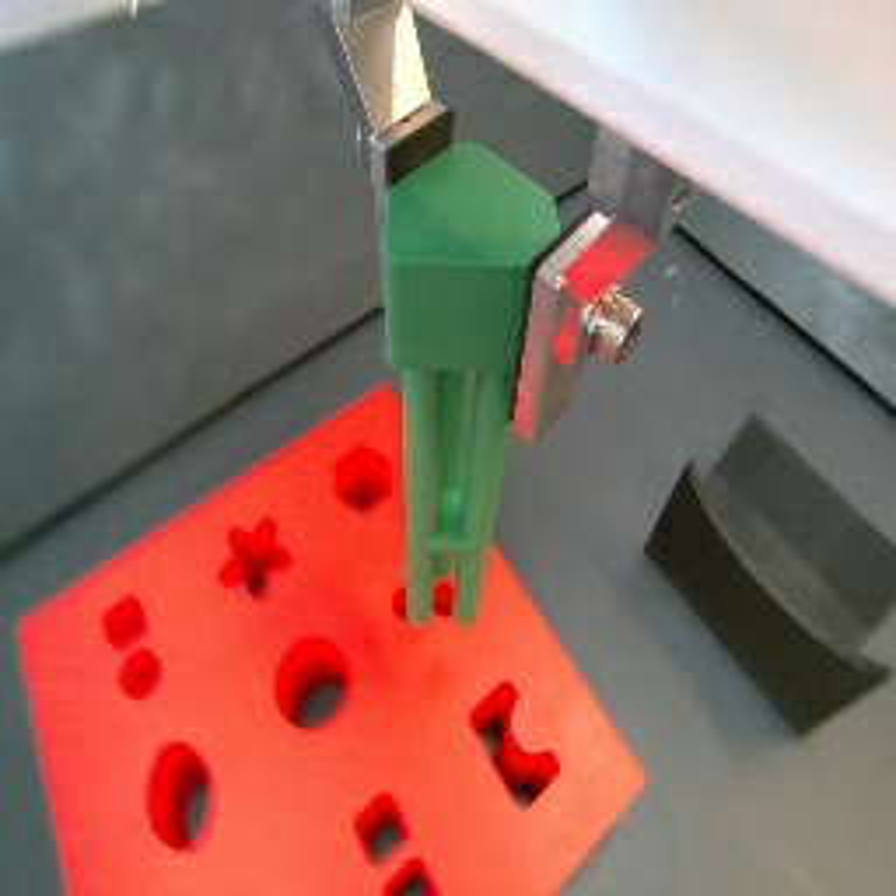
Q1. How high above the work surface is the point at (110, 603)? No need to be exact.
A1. 2 inches

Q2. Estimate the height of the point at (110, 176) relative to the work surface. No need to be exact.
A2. 4 inches

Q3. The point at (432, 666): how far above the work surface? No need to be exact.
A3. 2 inches

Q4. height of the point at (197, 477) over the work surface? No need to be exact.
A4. 0 inches

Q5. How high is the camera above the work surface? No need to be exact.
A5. 13 inches

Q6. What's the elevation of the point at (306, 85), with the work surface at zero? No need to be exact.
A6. 4 inches

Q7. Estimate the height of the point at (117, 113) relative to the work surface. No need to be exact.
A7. 5 inches

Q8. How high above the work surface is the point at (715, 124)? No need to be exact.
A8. 11 inches

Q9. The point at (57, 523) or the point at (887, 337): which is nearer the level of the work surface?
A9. the point at (57, 523)

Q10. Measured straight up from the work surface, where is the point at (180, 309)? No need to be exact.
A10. 2 inches

